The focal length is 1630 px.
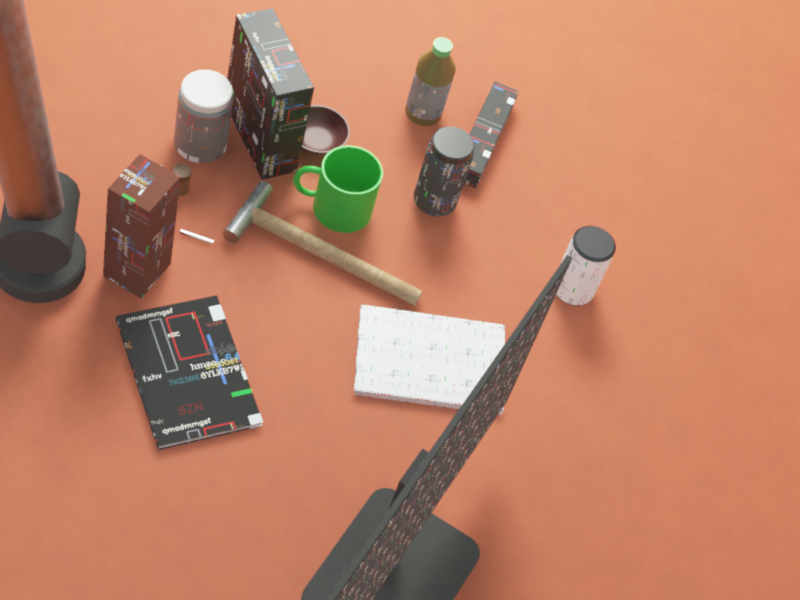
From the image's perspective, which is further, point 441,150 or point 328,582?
point 441,150

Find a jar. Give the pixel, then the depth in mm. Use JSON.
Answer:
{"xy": [203, 116], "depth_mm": 2404}

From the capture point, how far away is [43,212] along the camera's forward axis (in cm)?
218.2

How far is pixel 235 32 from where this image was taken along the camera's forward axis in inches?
95.99

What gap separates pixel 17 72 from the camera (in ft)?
6.431

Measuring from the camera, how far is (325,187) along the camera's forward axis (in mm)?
2413

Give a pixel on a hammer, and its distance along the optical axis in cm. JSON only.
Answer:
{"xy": [312, 244], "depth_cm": 242.1}

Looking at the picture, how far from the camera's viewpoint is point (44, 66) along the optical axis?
255.0cm

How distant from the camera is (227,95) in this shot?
2410 millimetres

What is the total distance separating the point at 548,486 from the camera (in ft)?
7.505

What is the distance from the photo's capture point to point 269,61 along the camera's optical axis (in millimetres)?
2376

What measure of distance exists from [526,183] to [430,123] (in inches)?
7.20

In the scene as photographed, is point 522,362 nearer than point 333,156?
Yes

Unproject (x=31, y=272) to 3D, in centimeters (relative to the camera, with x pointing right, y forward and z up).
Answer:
(-51.0, 225.9, 3.8)

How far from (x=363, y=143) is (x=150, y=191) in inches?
19.15

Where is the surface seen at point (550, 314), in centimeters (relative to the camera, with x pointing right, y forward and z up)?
(22.6, 245.6, -2.2)

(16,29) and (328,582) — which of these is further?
(328,582)

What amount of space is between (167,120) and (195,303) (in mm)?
350

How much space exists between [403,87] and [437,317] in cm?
45.7
